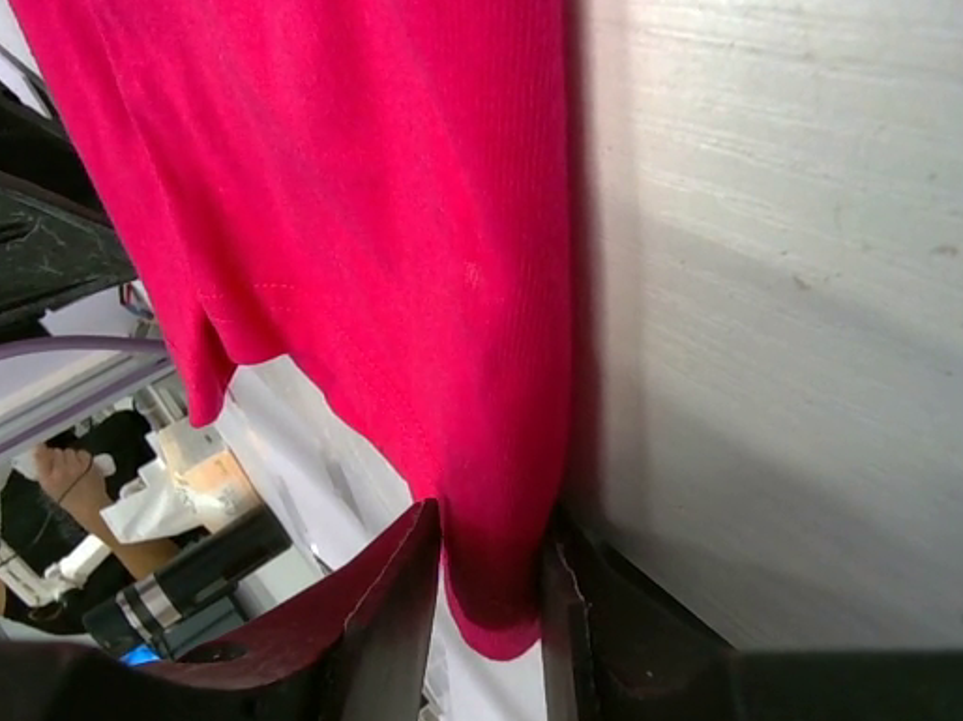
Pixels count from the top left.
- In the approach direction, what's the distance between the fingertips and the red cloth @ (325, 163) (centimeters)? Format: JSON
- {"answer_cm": 2.4}
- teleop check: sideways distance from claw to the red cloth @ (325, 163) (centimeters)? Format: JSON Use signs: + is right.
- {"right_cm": -2.4}
